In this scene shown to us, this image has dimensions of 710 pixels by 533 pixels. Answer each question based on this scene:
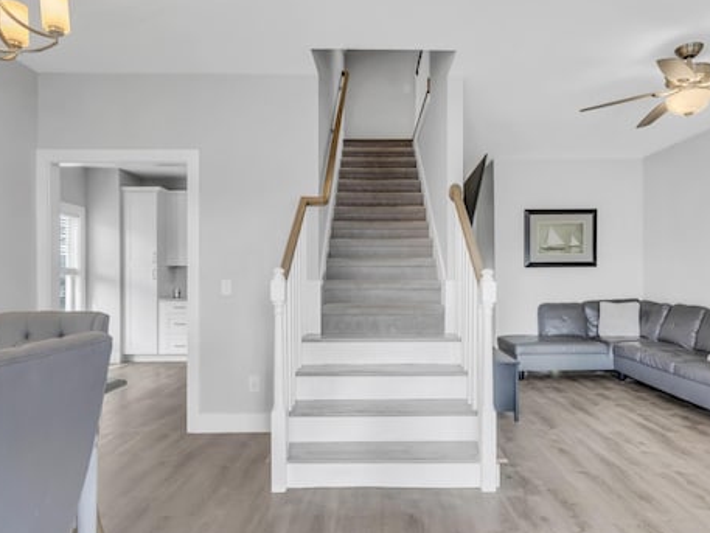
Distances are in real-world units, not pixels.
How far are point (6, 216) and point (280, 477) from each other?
2.66 meters

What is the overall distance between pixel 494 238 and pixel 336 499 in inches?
179

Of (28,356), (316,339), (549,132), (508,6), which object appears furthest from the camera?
(549,132)

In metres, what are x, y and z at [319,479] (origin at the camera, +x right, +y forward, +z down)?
(-0.19, 2.86, 1.15)

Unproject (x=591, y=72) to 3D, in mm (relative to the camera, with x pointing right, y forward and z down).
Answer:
(1730, 3912, -1417)

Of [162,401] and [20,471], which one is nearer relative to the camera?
[20,471]

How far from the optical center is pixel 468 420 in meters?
3.00

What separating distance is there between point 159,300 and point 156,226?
98cm

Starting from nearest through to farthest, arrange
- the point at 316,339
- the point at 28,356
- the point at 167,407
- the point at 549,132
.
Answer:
the point at 28,356, the point at 316,339, the point at 167,407, the point at 549,132

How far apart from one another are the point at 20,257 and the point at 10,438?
3.36 metres

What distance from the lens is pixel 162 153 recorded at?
4.07 meters

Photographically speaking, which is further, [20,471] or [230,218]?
[230,218]

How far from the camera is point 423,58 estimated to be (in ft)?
18.9

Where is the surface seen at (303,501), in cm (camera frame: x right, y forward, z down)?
(-26, 271, 120)

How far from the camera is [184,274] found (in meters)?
7.65

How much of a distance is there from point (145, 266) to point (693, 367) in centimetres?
631

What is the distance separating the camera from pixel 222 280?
159 inches

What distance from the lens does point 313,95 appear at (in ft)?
13.3

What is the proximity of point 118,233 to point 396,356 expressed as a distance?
500cm

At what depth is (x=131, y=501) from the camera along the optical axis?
276 centimetres

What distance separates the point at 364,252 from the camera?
4881mm

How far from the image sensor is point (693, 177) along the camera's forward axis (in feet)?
18.5

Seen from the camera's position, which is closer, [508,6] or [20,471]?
[20,471]
